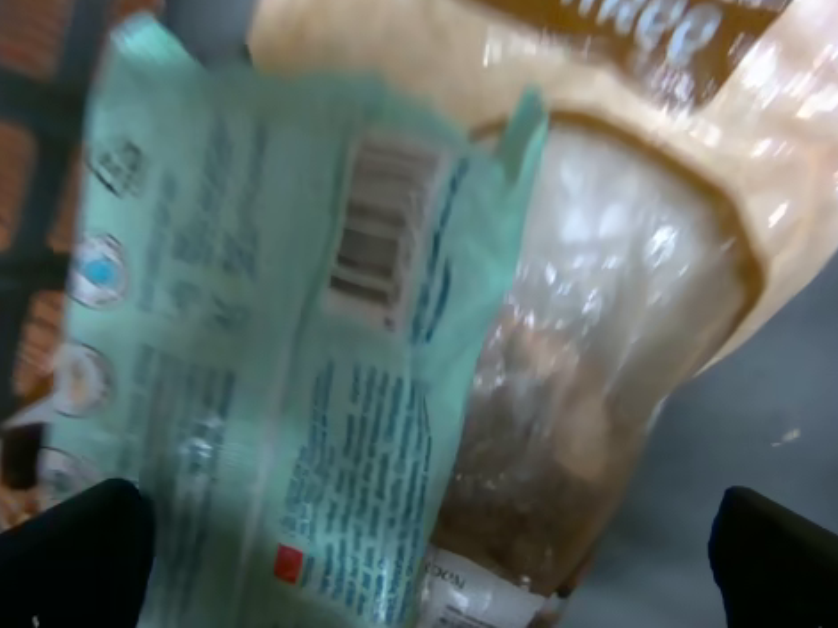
From this photo, how wide is the barcode at (397,166)? Answer: 12 mm
Okay, and how long is the barcode at (397,166)? Answer: 26 mm
Which is farther away in this picture, the barcode at (397,166) or the beige plastic pouch? Answer: the beige plastic pouch
I want to know how far the mint green packet is from the camera. Answer: 89 mm
